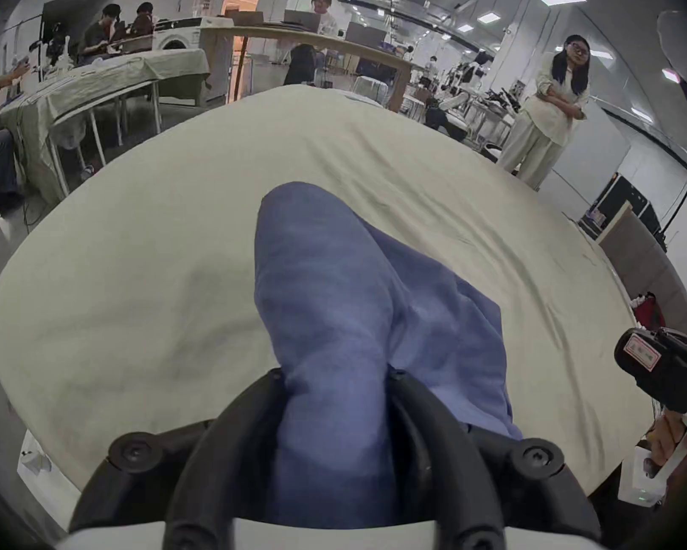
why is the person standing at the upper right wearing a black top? The person standing at the upper right is wearing a white or cream top, not a black one.
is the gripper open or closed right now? Partly closed, around the fabric
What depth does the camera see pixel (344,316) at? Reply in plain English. Relative to the camera, pixel (344,316) sits at a depth of 9.5 centimeters.
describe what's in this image A wrist-camera view of black gripper fingers holding a piece of blue fabric over a bed-like surface with a pale cover, with people and desks in a bright indoor workspace behind.
